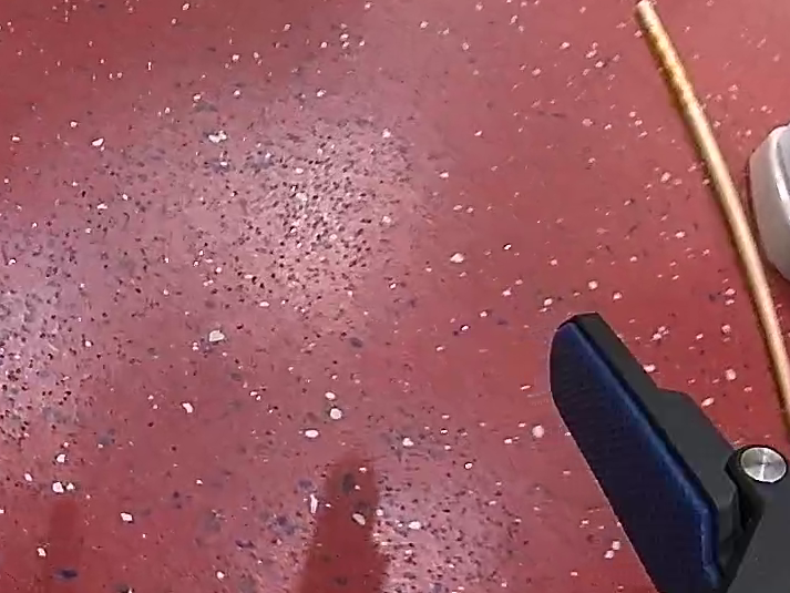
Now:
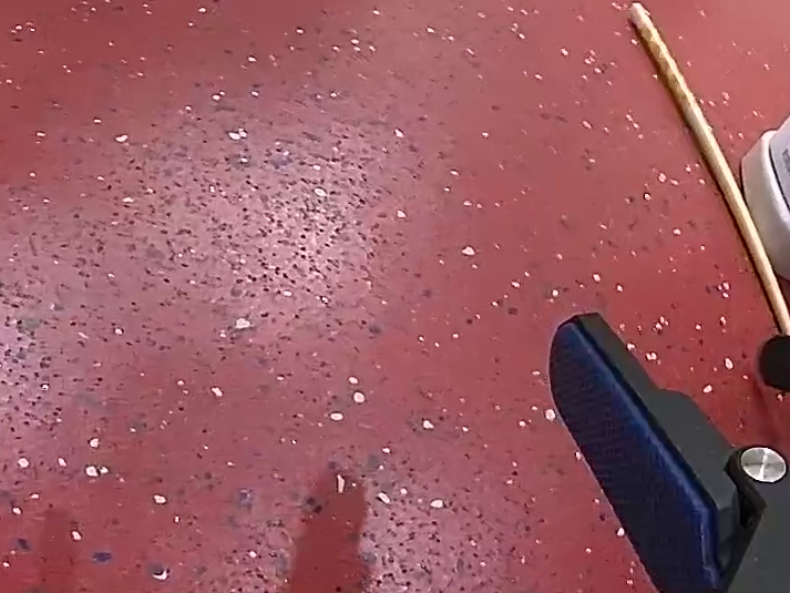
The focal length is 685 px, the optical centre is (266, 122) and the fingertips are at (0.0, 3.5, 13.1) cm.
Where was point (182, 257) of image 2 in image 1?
[155, 266]
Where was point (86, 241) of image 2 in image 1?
[58, 249]
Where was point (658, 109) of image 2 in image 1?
[662, 104]
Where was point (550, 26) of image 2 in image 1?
[550, 18]
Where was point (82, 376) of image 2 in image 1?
[51, 389]
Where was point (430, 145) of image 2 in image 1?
[420, 146]
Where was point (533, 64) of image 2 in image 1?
[531, 59]
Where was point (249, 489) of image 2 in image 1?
[219, 509]
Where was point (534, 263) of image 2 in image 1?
[527, 270]
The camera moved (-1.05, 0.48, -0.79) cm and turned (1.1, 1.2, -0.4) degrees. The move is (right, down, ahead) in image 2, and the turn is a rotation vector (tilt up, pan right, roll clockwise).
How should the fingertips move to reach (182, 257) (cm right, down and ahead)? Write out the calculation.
Same point in image 1: (155, 266)
Lens distortion: small
Without the rotation = (155, 266) rotated by (-1.1, -1.2, 0.4) degrees = (139, 280)
Parallax in x = 139 - 182 = -43 px
Pixels from centre = 139 - 266 = -127 px
Depth = (focal length · move right - pixels from centre · move ahead) / parallax = (685 · (-1.05) - (-127) · (-0.79)) / (-43) = (-719.25 - 100.33) / (-43) = -819.58 / (-43) = 19.1 cm
Right of the camera = (x - centre x) · depth / focal length = (182 - 266) · 19.1 / 685 = -2.3 cm
Down from the camera = (y - centre y) · depth / focal length = (257 - 122) · 19.1 / 685 = 3.8 cm
From the fingertips = (right, down, depth) - fingertips = (-2.3, 3.8, 19.1) - (0.0, 3.5, 13.1) = (-2.3, 0.3, 6.0) cm
Between the fingers? no
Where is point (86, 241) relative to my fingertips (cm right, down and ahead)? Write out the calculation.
Same point in image 1: (58, 249)
Lens distortion: small
Without the rotation = (58, 249) rotated by (-1.1, -1.2, 0.4) degrees = (40, 262)
Parallax in x = 40 - 86 = -46 px
Pixels from centre = 40 - 266 = -226 px
Depth = (focal length · move right - pixels from centre · move ahead) / parallax = (685 · (-1.05) - (-226) · (-0.79)) / (-46) = (-719.25 - 178.54) / (-46) = -897.79 / (-46) = 19.5 cm
Right of the camera ≈ -5.3 cm
Down from the camera ≈ 3.5 cm
From the fingertips = (right, down, depth) - fingertips = (-5.3, 3.5, 19.5) - (0.0, 3.5, 13.1) = (-5.3, 0.0, 6.4) cm
Between the fingers? no
